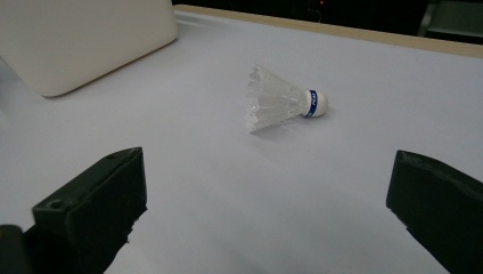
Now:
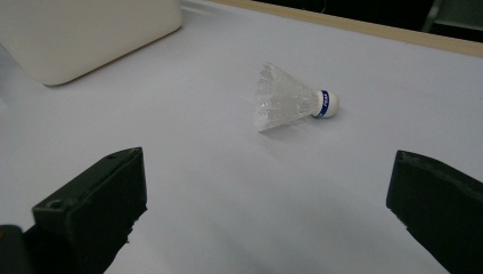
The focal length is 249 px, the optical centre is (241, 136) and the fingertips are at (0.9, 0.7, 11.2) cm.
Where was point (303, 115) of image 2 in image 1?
[292, 115]
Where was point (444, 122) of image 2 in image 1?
[437, 120]
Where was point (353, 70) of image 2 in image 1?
[344, 72]
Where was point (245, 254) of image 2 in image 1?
[241, 254]
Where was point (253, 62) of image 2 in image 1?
[245, 68]
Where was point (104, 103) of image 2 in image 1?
[100, 111]
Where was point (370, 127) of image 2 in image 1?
[361, 125]
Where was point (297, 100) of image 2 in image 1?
[285, 100]
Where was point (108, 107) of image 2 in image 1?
[105, 115]
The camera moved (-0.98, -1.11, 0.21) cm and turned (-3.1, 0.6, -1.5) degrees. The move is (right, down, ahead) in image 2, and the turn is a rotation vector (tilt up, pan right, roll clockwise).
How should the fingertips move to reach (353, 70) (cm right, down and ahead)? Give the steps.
Same point in image 1: (344, 72)
Lens distortion: small, but the point shifts too little to triangulate reliably
Depth by eye ≈ 29.7 cm
Right of the camera ≈ 13.6 cm
Down from the camera ≈ -8.0 cm
From the fingertips = (right, down, depth) − fingertips = (13.6, -8.0, 29.7) − (0.9, 0.7, 11.2) = (12.7, -8.7, 18.5) cm
If I closed now, would that point be between the fingertips? no
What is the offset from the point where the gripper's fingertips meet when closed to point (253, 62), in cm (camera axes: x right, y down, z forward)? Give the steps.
Same point in image 1: (245, 68)
Lens distortion: small
With the camera's turn undone = (245, 68) rotated by (3.1, -0.6, 1.5) degrees = (244, 53)
Disparity in x = 244 − 253 = -9 px, too small to triangulate
Depth by eye ≈ 32.8 cm
Right of the camera ≈ 1.6 cm
Down from the camera ≈ -9.9 cm
From the fingertips = (right, down, depth) − fingertips = (1.6, -9.9, 32.8) − (0.9, 0.7, 11.2) = (0.7, -10.6, 21.6) cm
If I closed now, would that point be between the fingertips? no
